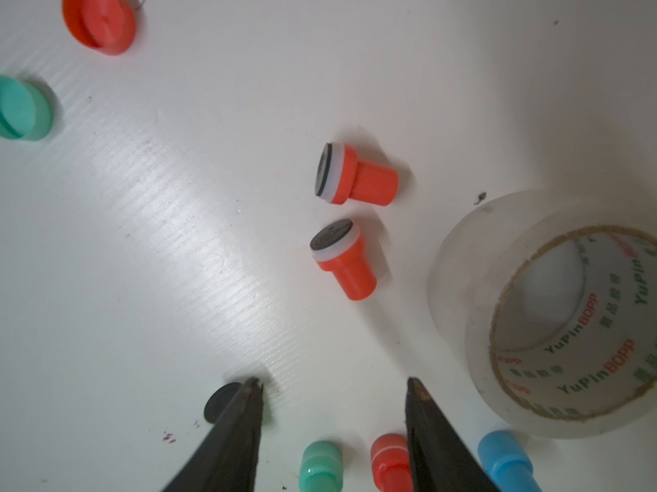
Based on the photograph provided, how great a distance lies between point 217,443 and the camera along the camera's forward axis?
2.72 inches

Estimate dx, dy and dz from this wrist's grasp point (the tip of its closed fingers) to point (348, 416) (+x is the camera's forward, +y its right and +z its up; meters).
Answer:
(0.075, 0.010, -0.049)

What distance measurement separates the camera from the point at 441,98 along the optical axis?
130 millimetres

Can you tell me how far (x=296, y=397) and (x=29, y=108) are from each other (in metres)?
0.19

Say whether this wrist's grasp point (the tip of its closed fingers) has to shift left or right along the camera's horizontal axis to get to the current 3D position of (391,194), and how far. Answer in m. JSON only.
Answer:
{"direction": "right", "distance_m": 0.027}

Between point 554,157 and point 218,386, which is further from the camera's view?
point 218,386

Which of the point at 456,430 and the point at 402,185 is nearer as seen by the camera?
the point at 402,185

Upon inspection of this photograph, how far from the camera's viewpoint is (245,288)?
15.1 centimetres

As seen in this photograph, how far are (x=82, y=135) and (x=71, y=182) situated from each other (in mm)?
23

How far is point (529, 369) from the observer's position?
14.9 centimetres

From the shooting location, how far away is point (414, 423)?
8.4cm

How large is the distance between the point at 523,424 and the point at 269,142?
0.17 metres

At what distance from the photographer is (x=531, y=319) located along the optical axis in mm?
159

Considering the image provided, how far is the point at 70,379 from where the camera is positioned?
164mm

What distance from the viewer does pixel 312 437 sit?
0.17 meters

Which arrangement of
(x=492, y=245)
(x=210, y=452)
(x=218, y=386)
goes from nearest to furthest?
(x=210, y=452) < (x=492, y=245) < (x=218, y=386)

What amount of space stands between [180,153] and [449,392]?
196mm

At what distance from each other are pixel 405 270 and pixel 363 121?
0.07 m

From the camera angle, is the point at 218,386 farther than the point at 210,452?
Yes

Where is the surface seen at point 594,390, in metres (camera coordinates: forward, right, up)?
(0.130, 0.127, -0.064)

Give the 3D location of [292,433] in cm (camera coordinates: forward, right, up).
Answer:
(17.4, -2.2, -10.9)

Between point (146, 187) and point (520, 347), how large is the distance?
0.731 feet

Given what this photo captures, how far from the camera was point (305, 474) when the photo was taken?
0.16 m

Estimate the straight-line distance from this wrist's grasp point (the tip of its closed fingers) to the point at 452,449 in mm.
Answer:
40

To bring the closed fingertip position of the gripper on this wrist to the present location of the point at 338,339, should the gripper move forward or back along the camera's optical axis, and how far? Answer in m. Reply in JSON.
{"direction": "forward", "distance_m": 0.063}

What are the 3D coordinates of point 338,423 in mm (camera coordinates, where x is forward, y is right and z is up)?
(172, 7, -102)

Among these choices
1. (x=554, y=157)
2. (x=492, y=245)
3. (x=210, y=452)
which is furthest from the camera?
(x=554, y=157)
